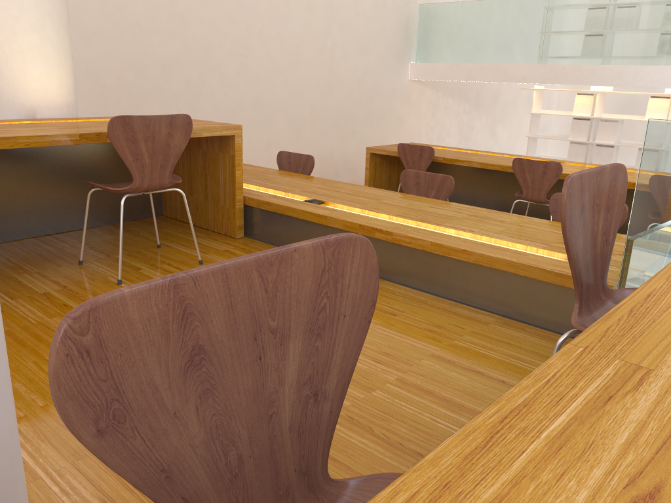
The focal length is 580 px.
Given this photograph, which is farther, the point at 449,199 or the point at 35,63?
the point at 449,199

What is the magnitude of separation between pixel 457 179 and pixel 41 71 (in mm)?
3916

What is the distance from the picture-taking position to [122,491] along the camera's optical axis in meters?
1.24

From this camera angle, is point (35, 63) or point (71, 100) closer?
point (35, 63)

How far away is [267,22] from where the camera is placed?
20.1 feet

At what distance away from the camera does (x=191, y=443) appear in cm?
54

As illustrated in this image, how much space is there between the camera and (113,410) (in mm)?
471

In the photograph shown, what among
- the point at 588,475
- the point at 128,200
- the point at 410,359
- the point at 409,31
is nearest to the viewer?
the point at 588,475

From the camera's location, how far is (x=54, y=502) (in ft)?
3.96

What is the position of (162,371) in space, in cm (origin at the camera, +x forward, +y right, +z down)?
(51, -15, 11)

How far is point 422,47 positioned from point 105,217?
19.5ft

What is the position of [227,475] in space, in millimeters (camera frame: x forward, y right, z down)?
(571, -107, 220)

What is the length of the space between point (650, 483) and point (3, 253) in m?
3.01

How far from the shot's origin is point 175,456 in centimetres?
52

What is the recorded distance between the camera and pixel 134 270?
261cm

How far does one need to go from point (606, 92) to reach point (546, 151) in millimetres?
4885

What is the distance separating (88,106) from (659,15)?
5739mm

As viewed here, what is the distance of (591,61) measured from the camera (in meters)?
6.61

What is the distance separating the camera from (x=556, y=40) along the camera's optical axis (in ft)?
22.4

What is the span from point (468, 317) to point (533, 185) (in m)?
2.50

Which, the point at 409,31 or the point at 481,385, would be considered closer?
the point at 481,385

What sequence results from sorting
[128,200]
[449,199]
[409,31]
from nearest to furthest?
[128,200] → [449,199] → [409,31]

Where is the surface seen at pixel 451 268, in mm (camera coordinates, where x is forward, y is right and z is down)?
(2363, 470, 68)
